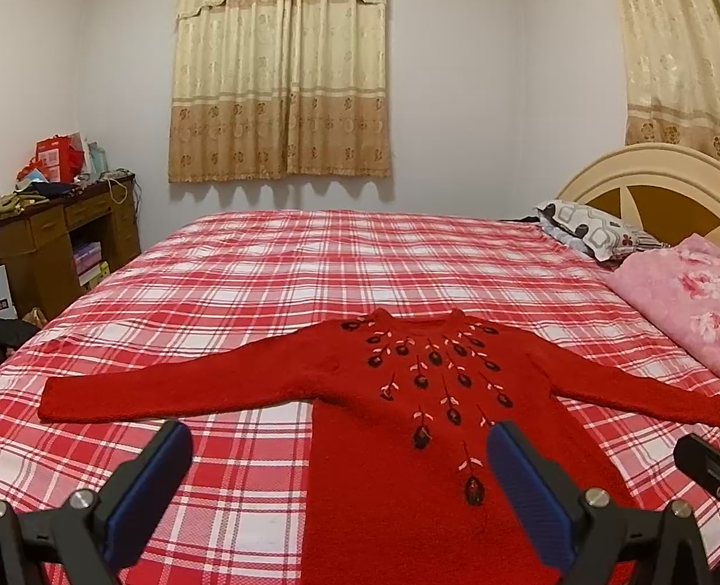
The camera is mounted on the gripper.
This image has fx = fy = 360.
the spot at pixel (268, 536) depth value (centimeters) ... 23
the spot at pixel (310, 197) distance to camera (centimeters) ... 226
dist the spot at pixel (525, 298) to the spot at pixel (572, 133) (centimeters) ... 143
